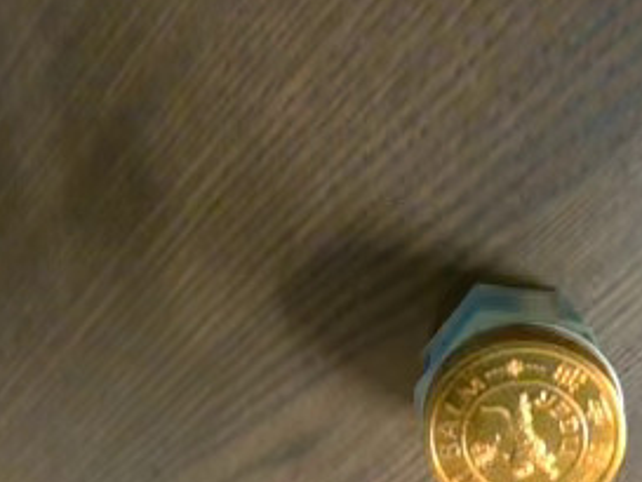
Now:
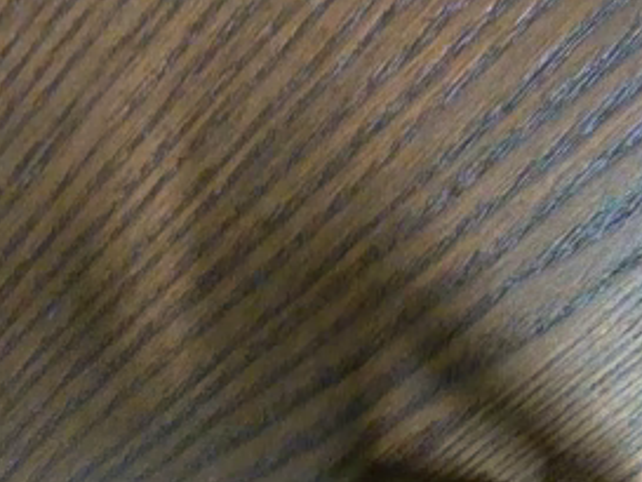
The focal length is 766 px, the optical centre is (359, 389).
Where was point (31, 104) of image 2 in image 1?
[274, 56]
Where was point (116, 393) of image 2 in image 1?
[311, 229]
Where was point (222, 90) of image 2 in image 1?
[382, 44]
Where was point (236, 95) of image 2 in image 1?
[390, 47]
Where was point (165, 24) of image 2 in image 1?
[352, 8]
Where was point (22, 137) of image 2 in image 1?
[267, 75]
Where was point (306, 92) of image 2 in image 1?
[429, 44]
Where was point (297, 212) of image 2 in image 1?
[422, 115]
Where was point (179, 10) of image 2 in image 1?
[360, 0]
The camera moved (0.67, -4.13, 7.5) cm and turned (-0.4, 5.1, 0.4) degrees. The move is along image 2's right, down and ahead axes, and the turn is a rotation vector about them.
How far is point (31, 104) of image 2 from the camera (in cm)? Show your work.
Same point in image 1: (274, 56)
Lens distortion: small
Corrected for the turn = (274, 56) rotated by (0.4, -5.1, -0.4) degrees = (201, 46)
Disparity in x = 201 − 31 = 170 px
Pixels from centre = 201 − 359 = -158 px
Depth = (focal length × move right − pixels from centre × move ahead) ÷ disparity = (766 × 0.67 − (-158) × 7.5) ÷ 170 = (513.22 − (-1185)) ÷ 170 = 1698.22 ÷ 170 = 10.0 cm
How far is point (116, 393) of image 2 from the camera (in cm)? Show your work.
Same point in image 1: (311, 229)
Lens distortion: small
Corrected for the turn = (311, 229) rotated by (0.4, -5.1, -0.4) degrees = (241, 222)
Disparity in y = 222 − 393 = -171 px
Pixels from centre = 222 − 389 = -167 px
Depth = (focal length × move down − pixels from centre × move ahead) ÷ disparity = (766 × (-4.13) − (-167) × 7.5) ÷ (-171) = (-3163.58 − (-1252.5)) ÷ (-171) = -1911.08 ÷ (-171) = 11.2 cm
